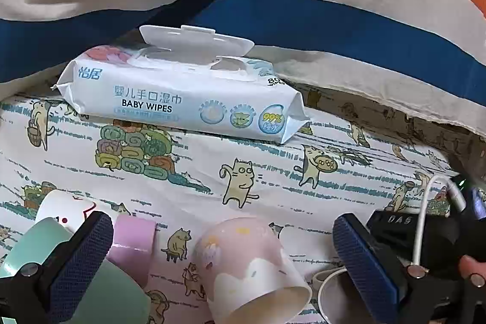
[INFO] the baby wipes pack span across: 0.09 m
[INFO] the cat-print cloth near (304, 177) distance from the beige cup near (254, 287): 0.11 m
[INFO] depth at the beige cup near (254, 287): 0.16 m
[INFO] deeper of the cat-print cloth near (304, 177) and the baby wipes pack: the cat-print cloth
